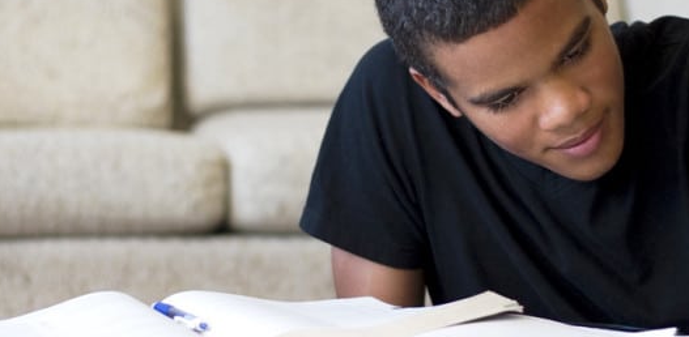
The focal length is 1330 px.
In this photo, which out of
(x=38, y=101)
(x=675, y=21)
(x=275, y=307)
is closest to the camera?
(x=275, y=307)

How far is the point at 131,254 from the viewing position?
6.61 feet

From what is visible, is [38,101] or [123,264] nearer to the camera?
[123,264]

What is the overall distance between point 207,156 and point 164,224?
123 mm

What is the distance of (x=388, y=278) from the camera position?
1248 mm

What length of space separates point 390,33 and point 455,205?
191 millimetres

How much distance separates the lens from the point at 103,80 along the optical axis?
2460 millimetres

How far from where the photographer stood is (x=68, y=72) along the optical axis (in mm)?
2439

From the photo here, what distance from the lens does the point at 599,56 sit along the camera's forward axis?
99 cm

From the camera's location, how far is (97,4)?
8.19 feet

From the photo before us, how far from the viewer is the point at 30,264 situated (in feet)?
6.53

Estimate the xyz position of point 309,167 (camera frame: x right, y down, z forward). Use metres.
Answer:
(-0.05, 0.00, 2.03)

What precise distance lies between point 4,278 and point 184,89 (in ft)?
2.51

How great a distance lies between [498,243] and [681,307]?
7.0 inches

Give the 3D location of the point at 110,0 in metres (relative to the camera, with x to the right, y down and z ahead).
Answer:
(-0.44, -0.31, 2.51)

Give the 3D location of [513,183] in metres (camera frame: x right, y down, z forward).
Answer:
(0.15, 0.01, 1.19)

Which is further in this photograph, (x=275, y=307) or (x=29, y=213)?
(x=29, y=213)

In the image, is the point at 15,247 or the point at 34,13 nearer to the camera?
the point at 15,247

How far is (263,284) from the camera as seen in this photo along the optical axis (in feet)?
6.72

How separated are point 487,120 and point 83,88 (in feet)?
4.99

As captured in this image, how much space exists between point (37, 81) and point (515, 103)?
1581 millimetres

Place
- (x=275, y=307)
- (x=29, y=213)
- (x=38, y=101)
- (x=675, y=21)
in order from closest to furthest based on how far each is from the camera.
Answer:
1. (x=275, y=307)
2. (x=675, y=21)
3. (x=29, y=213)
4. (x=38, y=101)

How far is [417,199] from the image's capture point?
1242 mm
